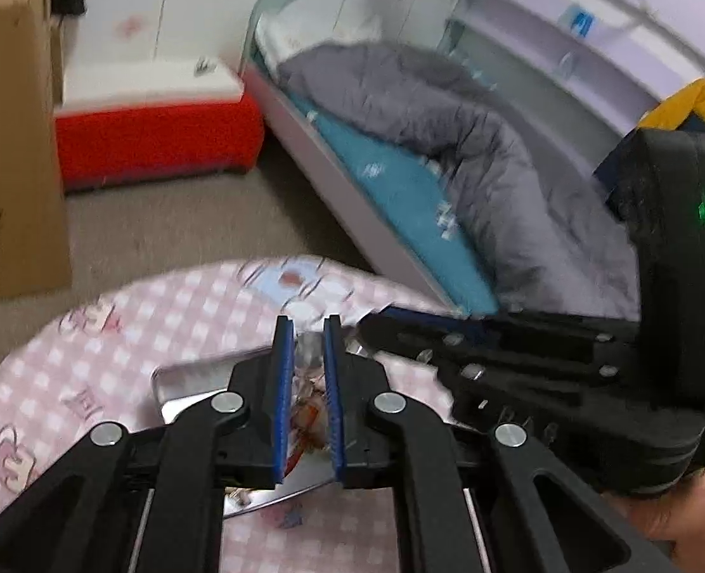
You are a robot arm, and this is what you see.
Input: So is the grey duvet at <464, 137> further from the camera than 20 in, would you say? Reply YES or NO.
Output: YES
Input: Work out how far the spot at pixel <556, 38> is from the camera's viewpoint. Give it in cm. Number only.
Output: 134.9
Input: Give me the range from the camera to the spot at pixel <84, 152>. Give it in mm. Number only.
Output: 952
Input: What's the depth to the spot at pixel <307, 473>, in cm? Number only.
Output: 25.4
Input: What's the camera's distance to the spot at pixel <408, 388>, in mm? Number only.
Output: 326
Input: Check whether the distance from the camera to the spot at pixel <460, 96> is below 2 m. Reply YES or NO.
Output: YES
